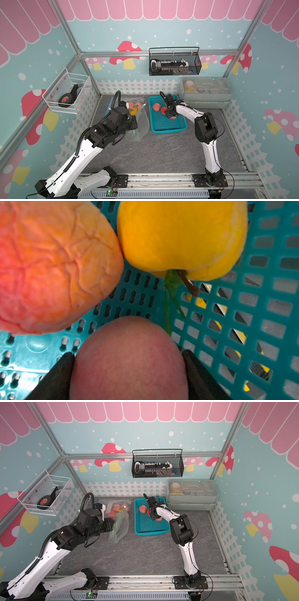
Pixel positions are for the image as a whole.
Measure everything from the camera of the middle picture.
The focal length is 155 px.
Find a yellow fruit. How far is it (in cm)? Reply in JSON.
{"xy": [182, 213], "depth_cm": 6.7}
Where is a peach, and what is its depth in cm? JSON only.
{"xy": [129, 368], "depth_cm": 7.0}
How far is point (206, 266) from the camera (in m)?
0.080
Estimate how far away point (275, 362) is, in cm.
7.6
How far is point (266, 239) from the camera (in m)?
0.093
